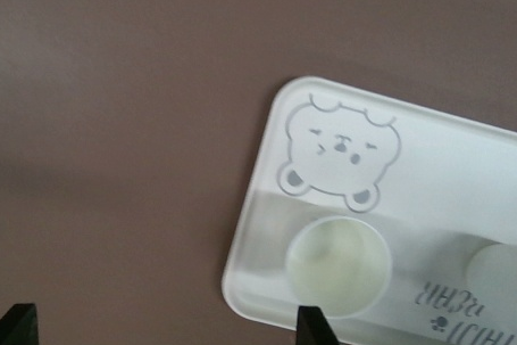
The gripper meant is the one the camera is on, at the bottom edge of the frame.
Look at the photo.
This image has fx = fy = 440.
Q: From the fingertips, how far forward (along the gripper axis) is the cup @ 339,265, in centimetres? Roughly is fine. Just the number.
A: 23
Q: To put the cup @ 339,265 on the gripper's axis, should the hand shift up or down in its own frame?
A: down
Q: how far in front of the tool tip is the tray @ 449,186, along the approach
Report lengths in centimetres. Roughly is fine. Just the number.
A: 23
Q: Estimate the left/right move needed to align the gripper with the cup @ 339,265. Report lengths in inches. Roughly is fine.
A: right 6
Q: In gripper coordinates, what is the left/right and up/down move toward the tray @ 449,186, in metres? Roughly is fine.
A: right 0.24, then up 0.02
